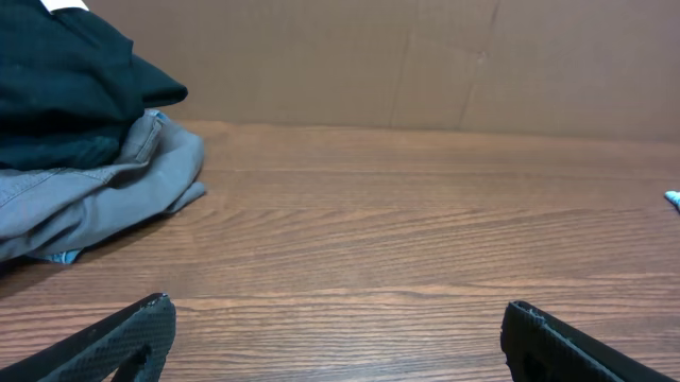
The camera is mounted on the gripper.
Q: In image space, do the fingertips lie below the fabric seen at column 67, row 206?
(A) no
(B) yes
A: B
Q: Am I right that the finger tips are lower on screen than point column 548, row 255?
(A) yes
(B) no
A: A
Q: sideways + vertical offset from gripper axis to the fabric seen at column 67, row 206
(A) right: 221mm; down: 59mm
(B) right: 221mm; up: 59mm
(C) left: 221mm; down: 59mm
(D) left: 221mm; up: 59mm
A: C
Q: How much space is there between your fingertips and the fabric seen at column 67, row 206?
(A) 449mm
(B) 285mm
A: B
